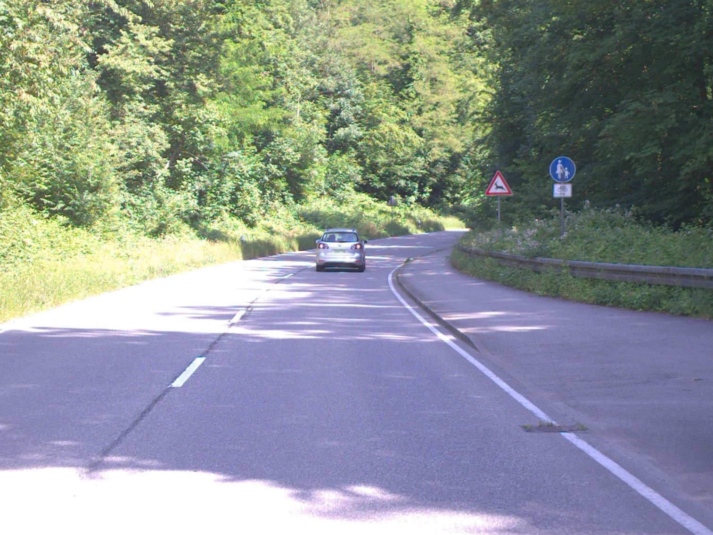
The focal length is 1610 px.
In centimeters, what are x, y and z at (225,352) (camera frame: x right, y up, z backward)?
(-176, -112, -2158)

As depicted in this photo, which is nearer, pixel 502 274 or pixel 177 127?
pixel 502 274

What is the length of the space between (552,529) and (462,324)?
18093 mm

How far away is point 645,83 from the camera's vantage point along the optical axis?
51.1 m

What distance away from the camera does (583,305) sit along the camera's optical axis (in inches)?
1217

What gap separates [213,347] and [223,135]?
2174 inches

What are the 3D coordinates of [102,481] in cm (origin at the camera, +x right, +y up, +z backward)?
(-161, -135, -1021)

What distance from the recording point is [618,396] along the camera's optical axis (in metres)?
16.0

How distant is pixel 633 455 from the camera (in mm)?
11824

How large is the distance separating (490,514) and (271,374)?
372 inches

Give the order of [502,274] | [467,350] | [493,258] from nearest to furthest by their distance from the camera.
[467,350] < [502,274] < [493,258]

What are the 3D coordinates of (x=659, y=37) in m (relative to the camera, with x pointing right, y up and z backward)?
(7.89, 5.92, -42.10)

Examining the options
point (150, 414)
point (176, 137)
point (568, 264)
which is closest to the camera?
point (150, 414)

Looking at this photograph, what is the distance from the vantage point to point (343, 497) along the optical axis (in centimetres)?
967

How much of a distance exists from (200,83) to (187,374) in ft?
164

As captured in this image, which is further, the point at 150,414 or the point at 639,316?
the point at 639,316

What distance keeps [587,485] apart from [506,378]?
8010 mm

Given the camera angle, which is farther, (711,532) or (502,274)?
(502,274)

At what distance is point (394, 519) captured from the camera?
908 cm

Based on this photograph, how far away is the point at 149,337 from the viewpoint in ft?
79.3

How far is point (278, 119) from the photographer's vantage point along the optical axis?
7873 centimetres

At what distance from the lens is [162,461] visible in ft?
36.5

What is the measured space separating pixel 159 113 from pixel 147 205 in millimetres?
3788
